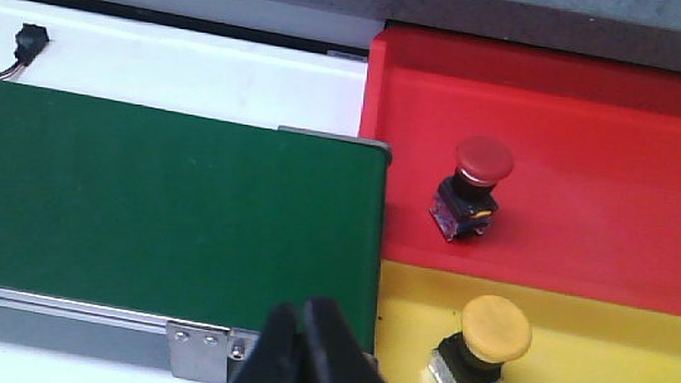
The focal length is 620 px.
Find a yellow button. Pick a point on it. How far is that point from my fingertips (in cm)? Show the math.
Where the fingertips would meet: pixel (314, 350), depth ≈ 11.7 cm
Yellow button: pixel (497, 333), depth ≈ 33.4 cm
Ahead = object depth − fingertip depth = 33.4 − 11.7 = 21.7 cm
Right of the fingertips ≈ 10.3 cm
Down from the fingertips ≈ 5.0 cm
Total distance = √(ahead² + right² + down²) = √(21.7² + 10.3² + 5.0²) = 24.5 cm
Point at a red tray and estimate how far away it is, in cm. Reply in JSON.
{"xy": [600, 219], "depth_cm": 48.7}
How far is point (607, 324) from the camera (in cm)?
41.1
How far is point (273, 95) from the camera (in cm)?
54.2
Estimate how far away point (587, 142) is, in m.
0.541
